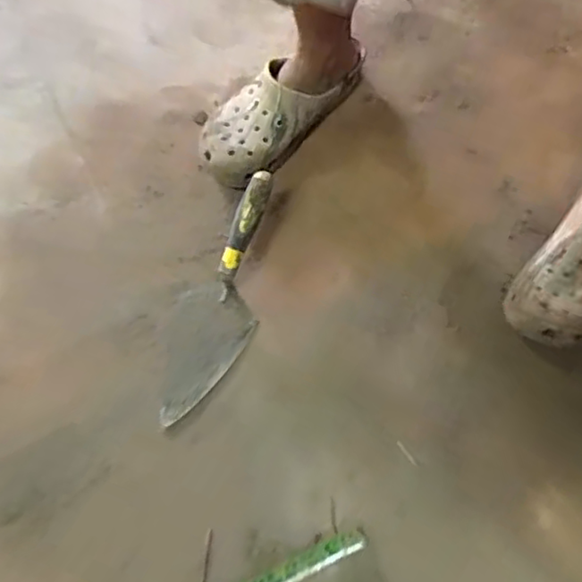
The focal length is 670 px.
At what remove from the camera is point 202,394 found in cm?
84.6

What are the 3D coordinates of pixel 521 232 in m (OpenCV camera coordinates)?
(0.318, -0.080, 0.921)

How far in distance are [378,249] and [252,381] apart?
0.23 m

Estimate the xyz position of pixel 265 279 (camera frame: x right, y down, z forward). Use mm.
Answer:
(-35, -16, 888)

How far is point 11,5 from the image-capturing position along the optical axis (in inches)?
41.55

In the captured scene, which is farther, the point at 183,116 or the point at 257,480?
the point at 183,116

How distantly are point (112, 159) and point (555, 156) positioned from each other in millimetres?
639

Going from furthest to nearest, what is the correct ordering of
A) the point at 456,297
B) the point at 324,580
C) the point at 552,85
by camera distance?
the point at 552,85
the point at 456,297
the point at 324,580

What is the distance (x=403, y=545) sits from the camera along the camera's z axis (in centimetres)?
79.0

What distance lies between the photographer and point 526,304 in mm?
829

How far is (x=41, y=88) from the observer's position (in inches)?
40.50

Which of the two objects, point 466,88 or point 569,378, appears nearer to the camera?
point 569,378

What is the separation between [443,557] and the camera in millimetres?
784

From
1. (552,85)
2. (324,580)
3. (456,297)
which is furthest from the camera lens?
(552,85)

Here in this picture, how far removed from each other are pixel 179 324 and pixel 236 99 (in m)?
0.34

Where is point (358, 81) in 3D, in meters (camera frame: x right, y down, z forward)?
(0.100, -0.311, 0.989)

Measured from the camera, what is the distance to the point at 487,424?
0.84 m

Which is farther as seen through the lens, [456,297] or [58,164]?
[58,164]

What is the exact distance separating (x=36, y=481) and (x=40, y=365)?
0.15 m

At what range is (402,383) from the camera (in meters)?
0.85

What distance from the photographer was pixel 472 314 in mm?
872

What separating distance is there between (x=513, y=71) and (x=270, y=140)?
384 mm

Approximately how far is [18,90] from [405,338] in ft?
2.28
